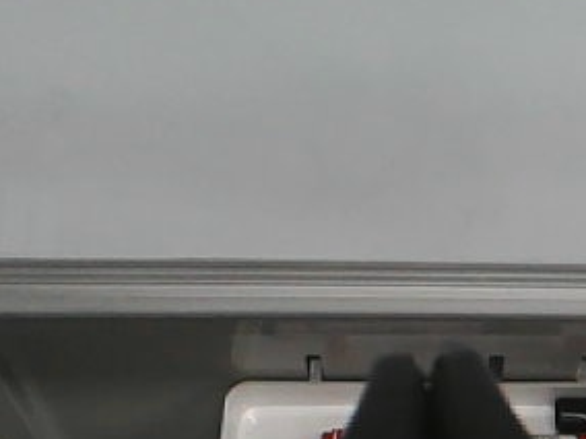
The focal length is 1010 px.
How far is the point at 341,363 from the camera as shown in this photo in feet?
1.486

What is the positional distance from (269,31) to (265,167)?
0.043 m

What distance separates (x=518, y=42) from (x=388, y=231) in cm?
7.3

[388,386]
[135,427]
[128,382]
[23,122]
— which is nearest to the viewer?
[388,386]

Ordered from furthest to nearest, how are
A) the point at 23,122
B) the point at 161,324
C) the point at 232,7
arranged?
1. the point at 161,324
2. the point at 23,122
3. the point at 232,7

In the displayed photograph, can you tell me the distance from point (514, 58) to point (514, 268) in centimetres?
7.0

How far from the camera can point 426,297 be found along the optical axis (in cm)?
32.5

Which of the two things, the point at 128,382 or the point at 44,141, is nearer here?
the point at 44,141

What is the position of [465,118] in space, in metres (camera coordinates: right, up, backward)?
(0.052, 0.031, -0.304)

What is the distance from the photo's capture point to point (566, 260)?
319 mm

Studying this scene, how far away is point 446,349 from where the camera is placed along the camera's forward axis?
0.433m

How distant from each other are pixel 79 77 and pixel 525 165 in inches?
5.43

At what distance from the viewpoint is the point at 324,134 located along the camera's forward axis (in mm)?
311

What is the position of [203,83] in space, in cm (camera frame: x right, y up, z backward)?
(-2.7, 4.1, -31.0)

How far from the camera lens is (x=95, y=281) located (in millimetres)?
338

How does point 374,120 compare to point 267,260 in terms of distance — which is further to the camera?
point 267,260

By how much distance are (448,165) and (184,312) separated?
0.318 feet

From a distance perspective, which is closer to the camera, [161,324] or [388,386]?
[388,386]

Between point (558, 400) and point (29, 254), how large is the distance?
0.786 ft

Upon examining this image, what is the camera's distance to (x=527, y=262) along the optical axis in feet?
1.051

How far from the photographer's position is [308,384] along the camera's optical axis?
1.518 feet

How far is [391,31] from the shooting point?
0.296 m

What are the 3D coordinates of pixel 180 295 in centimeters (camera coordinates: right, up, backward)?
(-3.5, -2.4, -33.6)
